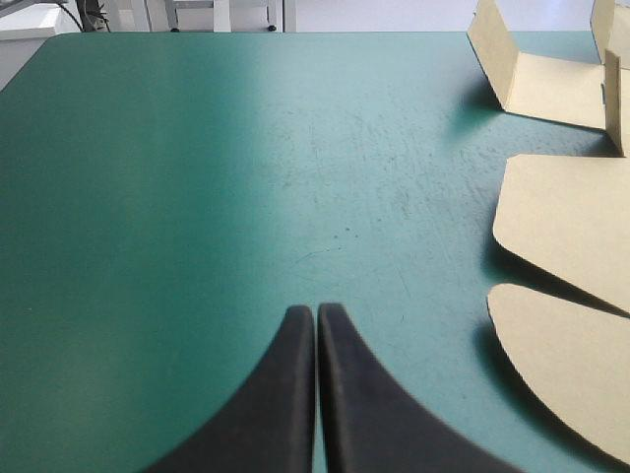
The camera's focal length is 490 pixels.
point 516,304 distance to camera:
14 inches
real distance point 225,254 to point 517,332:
8 inches
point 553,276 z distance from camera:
14 inches
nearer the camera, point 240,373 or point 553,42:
Point 240,373
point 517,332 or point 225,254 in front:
Point 517,332
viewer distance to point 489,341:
13 inches
